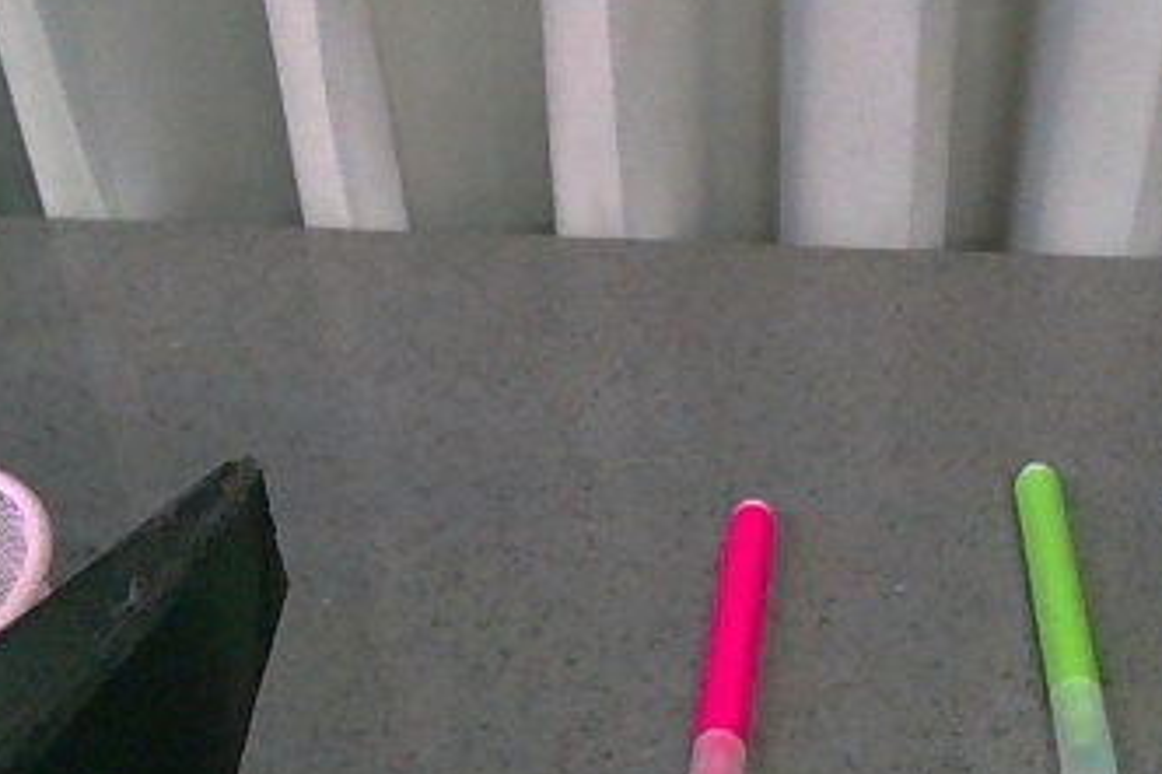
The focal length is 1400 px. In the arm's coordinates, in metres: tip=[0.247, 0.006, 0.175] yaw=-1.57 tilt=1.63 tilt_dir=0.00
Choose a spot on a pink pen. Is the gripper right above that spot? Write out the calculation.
Pink pen: pixel (747, 572)
Spot straight below the gripper: below the picture
Gap right in the picture ≈ -0.004 m
Gap up in the picture ≈ 0.268 m
Picture right, in the arm's axes = (cos(yaw), sin(yaw)) = (cos(-1.57), sin(-1.57)) = (0.001, -1.000)
Picture up, in the arm's axes = (-sin(yaw), cos(yaw)) = (1.000, 0.001)
Move = gap right * picture right + gap up * picture up = -0.004 * (0.001, -1.000) + 0.268 * (1.000, 0.001) = (0.268, 0.004) m
New position = tip + move = (0.247, 0.006) + (0.268, 0.004) = (0.515, 0.010) m
Distance to move = sqrt(0.268^2 + 0.004^2) = 0.268 m
Lined up (within 0.02 m)? 0.268 >= 0.02, so no
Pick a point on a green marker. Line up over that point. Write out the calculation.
Green marker: pixel (1055, 597)
Spot straight below the gripper: below the picture
Gap right in the picture ≈ 0.093 m
Gap up in the picture ≈ 0.258 m
Picture right, in the arm's axes = (cos(yaw), sin(yaw)) = (cos(-1.57), sin(-1.57)) = (0.001, -1.000)
Picture up, in the arm's axes = (-sin(yaw), cos(yaw)) = (1.000, 0.001)
Move = gap right * picture right + gap up * picture up = 0.093 * (0.001, -1.000) + 0.258 * (1.000, 0.001) = (0.258, -0.093) m
New position = tip + move = (0.247, 0.006) + (0.258, -0.093) = (0.505, -0.087) m
Distance to move = sqrt(0.258^2 + (-0.093)^2) = 0.274 m
Lined up before the move (within 0.02 m)? 0.274 >= 0.02, so no
